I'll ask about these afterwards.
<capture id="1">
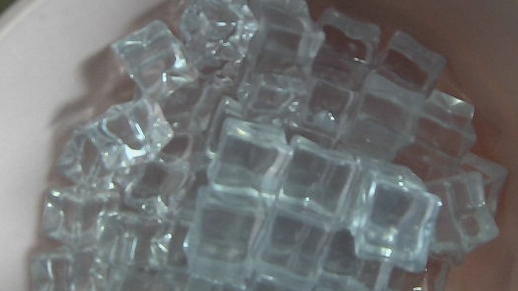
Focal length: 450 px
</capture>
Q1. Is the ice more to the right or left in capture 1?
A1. left

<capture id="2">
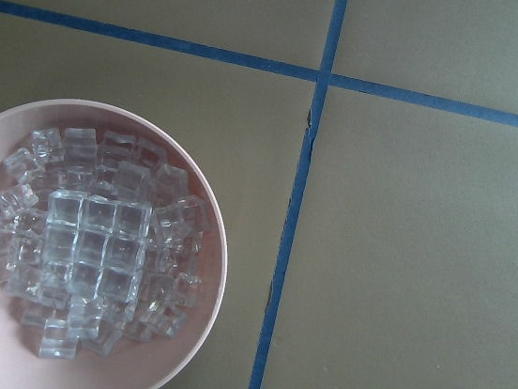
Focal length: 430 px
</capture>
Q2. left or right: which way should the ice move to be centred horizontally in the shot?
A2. right

